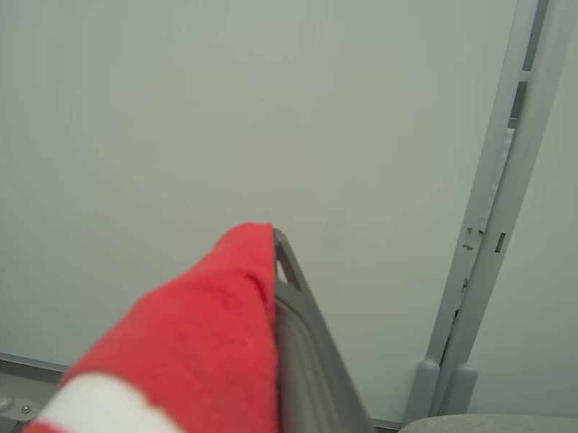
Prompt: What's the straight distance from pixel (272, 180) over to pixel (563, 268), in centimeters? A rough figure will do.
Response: 51cm

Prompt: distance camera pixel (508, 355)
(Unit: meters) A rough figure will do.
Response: 0.67m

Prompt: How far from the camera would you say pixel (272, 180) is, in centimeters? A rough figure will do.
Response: 60cm

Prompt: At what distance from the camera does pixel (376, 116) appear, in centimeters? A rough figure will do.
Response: 57cm

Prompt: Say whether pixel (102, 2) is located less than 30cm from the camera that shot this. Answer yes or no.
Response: No

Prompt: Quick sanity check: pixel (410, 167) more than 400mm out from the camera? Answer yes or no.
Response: Yes

